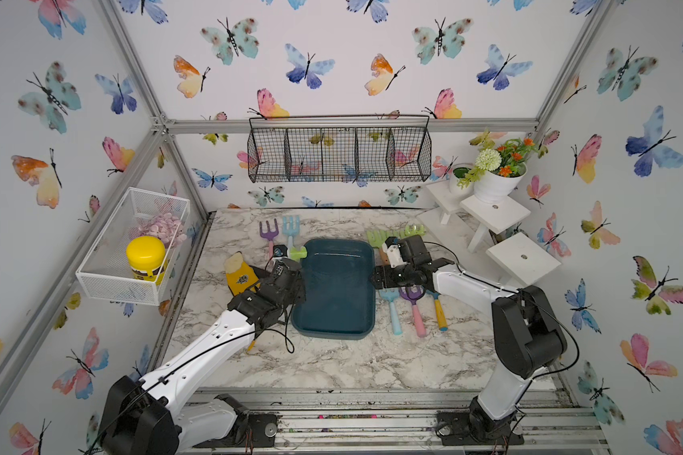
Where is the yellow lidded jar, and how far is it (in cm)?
(146, 254), 64.3 cm
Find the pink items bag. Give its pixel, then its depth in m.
(167, 227), 0.704 m
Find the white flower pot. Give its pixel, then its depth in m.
(495, 188), 0.890 m
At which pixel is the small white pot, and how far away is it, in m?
(459, 168), 1.063 m
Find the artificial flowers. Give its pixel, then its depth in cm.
(508, 160), 84.1 cm
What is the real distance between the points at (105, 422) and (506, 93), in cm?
117.8
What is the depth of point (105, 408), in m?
0.415
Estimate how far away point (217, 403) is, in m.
0.639
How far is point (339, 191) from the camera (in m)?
1.220
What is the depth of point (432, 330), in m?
0.923
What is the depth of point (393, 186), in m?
1.212
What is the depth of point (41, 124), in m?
0.601
